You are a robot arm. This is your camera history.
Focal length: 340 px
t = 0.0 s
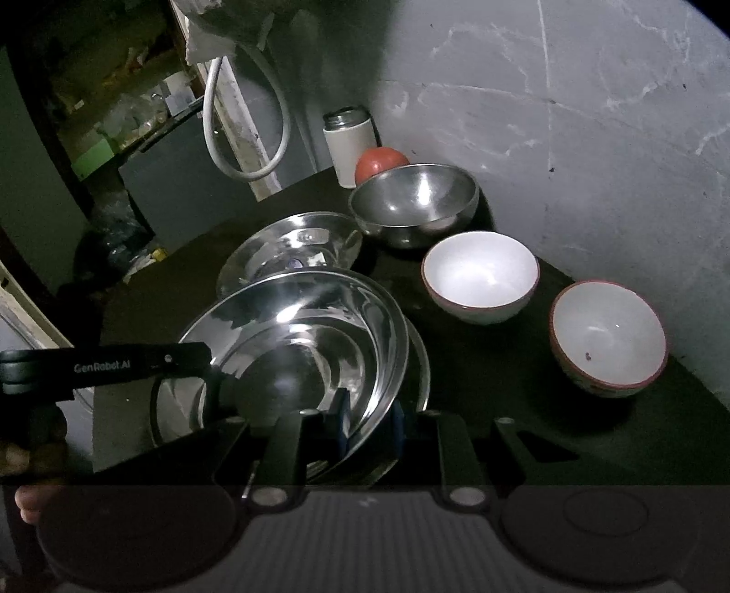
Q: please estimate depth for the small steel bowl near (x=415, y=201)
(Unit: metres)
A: about 0.338 meters
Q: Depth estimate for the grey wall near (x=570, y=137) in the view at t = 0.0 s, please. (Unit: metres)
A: about 0.186 meters
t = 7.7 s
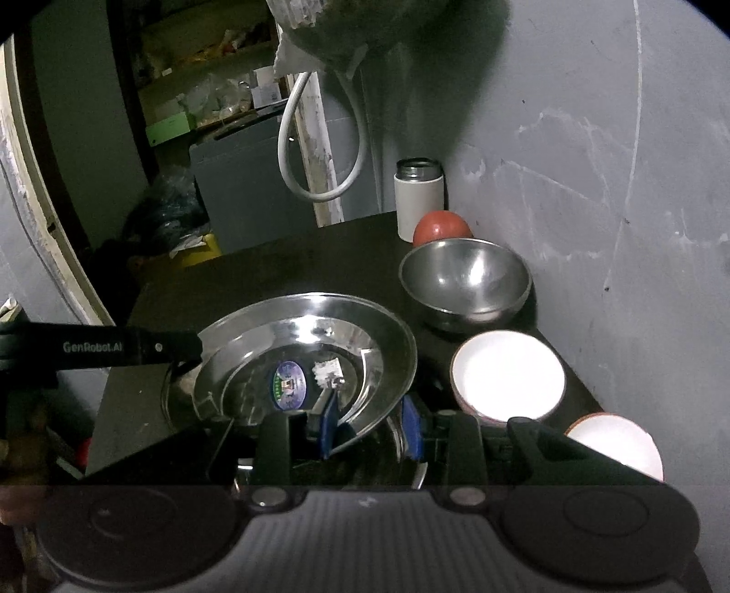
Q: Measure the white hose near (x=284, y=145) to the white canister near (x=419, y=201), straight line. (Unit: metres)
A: about 0.287 meters
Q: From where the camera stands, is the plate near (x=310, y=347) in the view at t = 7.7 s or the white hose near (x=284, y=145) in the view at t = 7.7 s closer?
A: the plate
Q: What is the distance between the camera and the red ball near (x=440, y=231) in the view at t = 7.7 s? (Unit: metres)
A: about 0.368 meters
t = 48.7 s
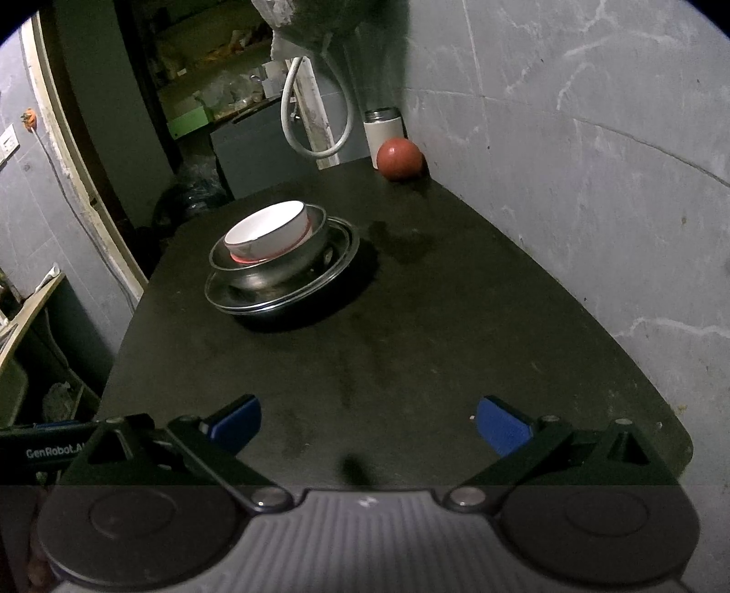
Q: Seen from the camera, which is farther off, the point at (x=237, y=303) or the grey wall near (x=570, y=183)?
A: the point at (x=237, y=303)
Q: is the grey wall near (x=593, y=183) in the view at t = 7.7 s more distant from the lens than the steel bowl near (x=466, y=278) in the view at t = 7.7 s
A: no
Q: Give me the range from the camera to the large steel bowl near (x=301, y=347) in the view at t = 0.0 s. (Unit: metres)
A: about 0.215 meters
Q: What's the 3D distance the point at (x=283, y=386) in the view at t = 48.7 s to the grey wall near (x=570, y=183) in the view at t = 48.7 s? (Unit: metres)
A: about 0.275 meters
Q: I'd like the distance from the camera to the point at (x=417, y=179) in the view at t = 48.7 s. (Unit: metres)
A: about 0.502 meters
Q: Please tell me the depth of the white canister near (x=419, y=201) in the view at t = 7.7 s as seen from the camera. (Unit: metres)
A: about 0.418 meters
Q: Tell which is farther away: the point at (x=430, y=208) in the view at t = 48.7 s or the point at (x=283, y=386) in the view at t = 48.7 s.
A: the point at (x=430, y=208) in the view at t = 48.7 s
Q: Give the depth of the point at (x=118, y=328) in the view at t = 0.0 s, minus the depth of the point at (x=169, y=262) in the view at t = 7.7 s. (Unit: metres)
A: -1.113 meters
